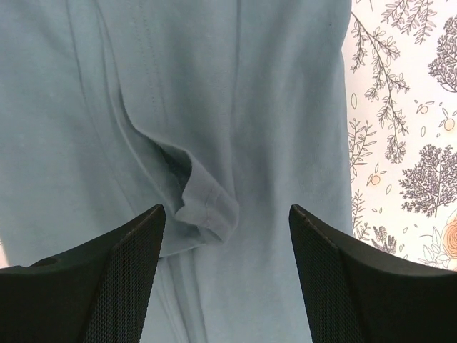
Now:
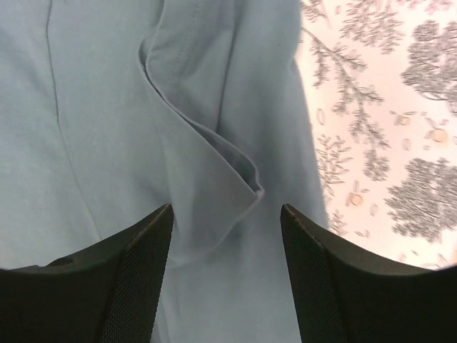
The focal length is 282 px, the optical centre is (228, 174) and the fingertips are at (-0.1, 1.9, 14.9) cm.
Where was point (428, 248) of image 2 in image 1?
[426, 221]
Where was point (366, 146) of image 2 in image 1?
[389, 131]
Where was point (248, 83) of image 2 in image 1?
[297, 63]
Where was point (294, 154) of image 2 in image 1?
[333, 139]
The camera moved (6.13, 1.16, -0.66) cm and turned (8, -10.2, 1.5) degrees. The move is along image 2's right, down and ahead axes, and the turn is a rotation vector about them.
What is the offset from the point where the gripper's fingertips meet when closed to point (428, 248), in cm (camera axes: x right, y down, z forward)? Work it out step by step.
In image 1: (426, 221)
Lens distortion: small
Corrected for the turn = (426, 221) rotated by (-8, 10.2, -1.5) degrees = (525, 267)
Parallax in x = 525 - 428 = 97 px
Pixels from centre = 525 - 228 = 297 px
Depth = (focal length * move right - pixels from centre * move ahead) / parallax = (282 * 6.13 - 297 * (-0.66)) / 97 = (1728.66 - (-196.02)) / 97 = 1924.68 / 97 = 19.8 cm
Right of the camera ≈ 14.3 cm
Down from the camera ≈ 5.3 cm
From the fingertips = (right, down, depth) - fingertips = (14.3, 5.3, 19.8) - (-0.1, 1.9, 14.9) = (14.4, 3.4, 4.9) cm
Between the fingers? no
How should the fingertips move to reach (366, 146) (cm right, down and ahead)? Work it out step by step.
In image 1: (389, 131)
Lens distortion: small
Corrected for the turn = (389, 131) rotated by (-8, 10.2, -1.5) degrees = (460, 162)
Parallax in x = 460 - 366 = 94 px
Pixels from centre = 460 - 228 = 232 px
Depth = (focal length * move right - pixels from centre * move ahead) / parallax = (282 * 6.13 - 232 * (-0.66)) / 94 = (1728.66 - (-153.12)) / 94 = 1881.78 / 94 = 20.0 cm
Right of the camera = (x - centre x) * depth / focal length = (366 - 228) * 20.0 / 282 = 9.8 cm
Down from the camera = (y - centre y) * depth / focal length = (146 - 174) * 20.0 / 282 = -2.0 cm
From the fingertips = (right, down, depth) - fingertips = (9.8, -2.0, 20.0) - (-0.1, 1.9, 14.9) = (9.9, -3.9, 5.1) cm
Between the fingers? no
